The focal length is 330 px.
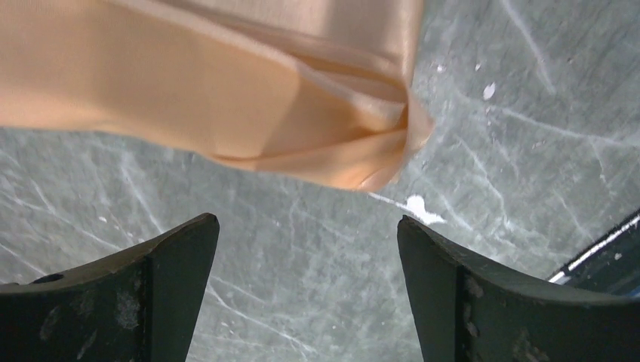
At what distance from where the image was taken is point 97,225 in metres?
0.238

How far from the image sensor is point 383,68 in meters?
0.159

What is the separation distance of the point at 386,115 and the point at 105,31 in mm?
143

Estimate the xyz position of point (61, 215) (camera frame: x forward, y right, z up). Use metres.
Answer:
(0.234, -0.187, -0.023)

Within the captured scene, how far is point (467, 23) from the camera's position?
15.0 centimetres

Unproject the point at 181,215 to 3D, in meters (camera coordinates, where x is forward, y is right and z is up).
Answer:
(0.228, -0.096, -0.023)

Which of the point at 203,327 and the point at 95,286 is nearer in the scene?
the point at 95,286

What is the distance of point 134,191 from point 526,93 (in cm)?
24.2

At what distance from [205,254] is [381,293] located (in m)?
0.175

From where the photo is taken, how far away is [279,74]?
0.523 feet

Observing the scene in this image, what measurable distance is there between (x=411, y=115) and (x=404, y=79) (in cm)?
1.8

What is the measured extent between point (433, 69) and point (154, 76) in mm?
139

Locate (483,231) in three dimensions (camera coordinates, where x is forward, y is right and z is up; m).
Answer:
(0.222, 0.113, -0.034)

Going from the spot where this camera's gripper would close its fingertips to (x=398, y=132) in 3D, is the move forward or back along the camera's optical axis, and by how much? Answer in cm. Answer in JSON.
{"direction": "forward", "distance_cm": 2.1}

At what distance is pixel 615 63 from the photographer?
0.156 meters

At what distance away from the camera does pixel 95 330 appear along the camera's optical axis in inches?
2.72

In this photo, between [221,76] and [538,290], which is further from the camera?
[221,76]

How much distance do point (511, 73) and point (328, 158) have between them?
0.102 metres

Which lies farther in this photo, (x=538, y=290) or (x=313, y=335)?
(x=313, y=335)

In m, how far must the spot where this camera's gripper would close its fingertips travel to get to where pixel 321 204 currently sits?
0.067

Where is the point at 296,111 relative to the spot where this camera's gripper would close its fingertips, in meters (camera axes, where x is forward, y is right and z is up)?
(0.020, -0.005, 0.055)

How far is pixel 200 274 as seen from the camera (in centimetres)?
13.0

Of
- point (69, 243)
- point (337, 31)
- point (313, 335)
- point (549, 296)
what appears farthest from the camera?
point (313, 335)

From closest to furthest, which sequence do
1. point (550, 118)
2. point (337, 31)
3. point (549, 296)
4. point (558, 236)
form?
point (549, 296)
point (337, 31)
point (550, 118)
point (558, 236)

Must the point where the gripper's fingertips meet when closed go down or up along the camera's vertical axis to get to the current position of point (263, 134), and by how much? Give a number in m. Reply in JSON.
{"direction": "up", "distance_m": 0.044}

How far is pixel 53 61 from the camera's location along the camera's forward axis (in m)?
0.160

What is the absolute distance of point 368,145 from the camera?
0.176 m
